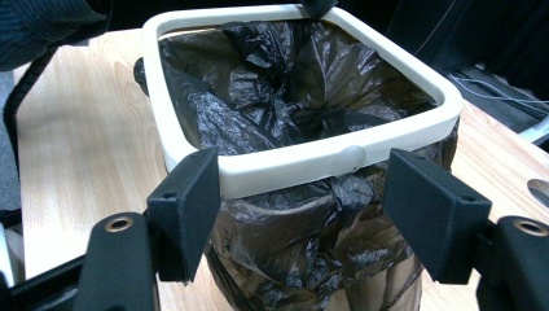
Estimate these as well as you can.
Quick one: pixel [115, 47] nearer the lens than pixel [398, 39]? Yes.
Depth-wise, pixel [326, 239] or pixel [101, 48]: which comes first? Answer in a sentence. That would be pixel [326, 239].
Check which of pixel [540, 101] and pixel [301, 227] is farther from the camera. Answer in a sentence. I'd go with pixel [540, 101].
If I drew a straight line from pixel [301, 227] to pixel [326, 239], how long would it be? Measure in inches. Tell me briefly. Approximately 0.7 in.
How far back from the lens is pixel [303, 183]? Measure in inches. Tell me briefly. Maybe 4.5 in.
